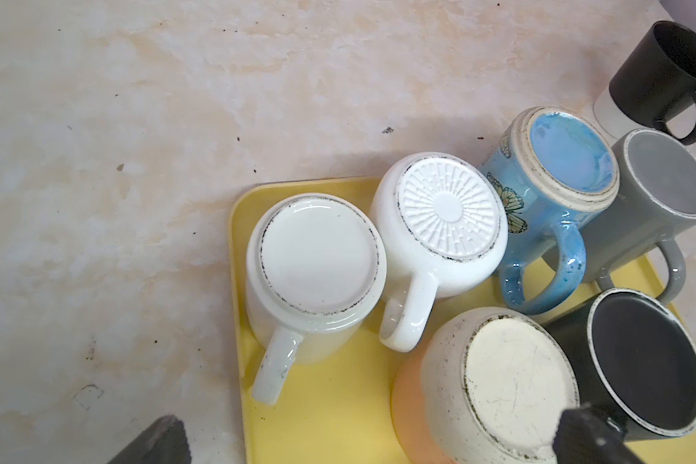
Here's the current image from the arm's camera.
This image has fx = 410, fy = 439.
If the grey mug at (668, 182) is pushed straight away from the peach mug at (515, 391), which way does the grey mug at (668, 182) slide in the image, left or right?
right

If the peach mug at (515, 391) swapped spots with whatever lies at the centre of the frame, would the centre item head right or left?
right

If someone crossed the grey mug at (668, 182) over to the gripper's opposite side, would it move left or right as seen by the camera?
left

